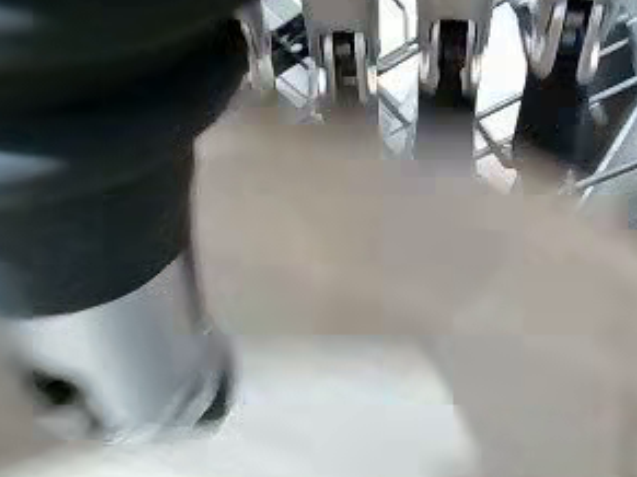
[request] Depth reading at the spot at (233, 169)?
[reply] 107 millimetres
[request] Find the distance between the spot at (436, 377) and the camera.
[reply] 122 millimetres
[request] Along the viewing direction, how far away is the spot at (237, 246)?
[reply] 113 millimetres
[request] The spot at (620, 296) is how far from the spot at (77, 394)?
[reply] 77 millimetres
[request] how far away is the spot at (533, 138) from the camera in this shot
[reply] 162 millimetres
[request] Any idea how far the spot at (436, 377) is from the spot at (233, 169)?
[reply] 52 millimetres
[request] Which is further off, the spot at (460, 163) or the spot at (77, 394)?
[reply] the spot at (460, 163)
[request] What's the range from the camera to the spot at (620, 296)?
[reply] 102 millimetres
